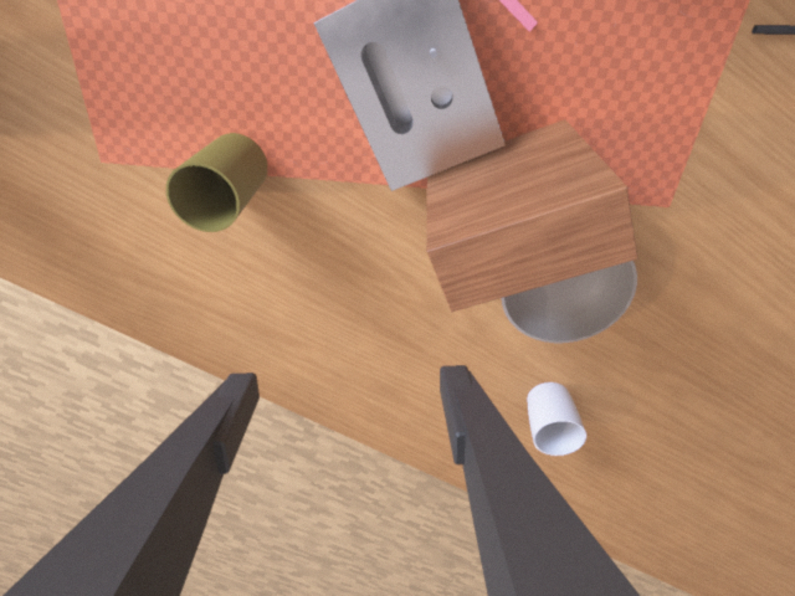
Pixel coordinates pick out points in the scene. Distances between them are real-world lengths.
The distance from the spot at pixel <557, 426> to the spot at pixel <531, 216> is 38.4cm.
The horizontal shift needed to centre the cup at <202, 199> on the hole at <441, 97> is 20.3cm.
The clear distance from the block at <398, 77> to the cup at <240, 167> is 10.4cm.
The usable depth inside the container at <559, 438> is 5.9cm.
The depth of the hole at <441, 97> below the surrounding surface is 1.6cm.
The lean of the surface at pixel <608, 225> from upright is 90°.
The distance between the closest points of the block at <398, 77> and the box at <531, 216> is 0.5cm.
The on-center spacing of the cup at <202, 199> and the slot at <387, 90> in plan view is 16.5cm.
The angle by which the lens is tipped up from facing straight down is 33°.
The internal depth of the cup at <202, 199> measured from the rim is 8.7cm.
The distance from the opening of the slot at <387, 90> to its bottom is 3.8cm.
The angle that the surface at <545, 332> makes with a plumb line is 18°.
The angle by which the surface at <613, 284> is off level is 54°.
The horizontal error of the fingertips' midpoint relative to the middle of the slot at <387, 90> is 1.4cm.
